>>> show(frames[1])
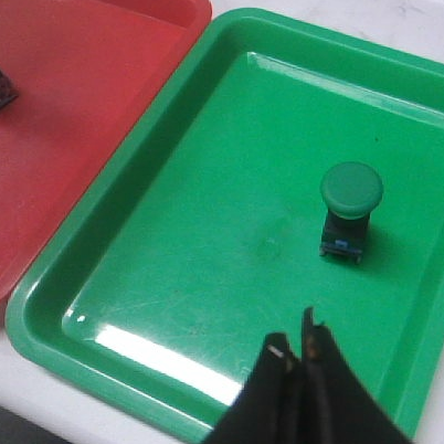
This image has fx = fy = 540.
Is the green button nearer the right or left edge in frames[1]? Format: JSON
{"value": "right"}
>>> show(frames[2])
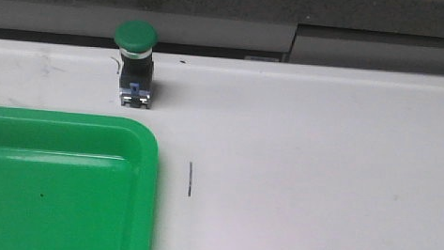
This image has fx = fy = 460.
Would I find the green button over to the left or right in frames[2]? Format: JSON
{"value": "left"}
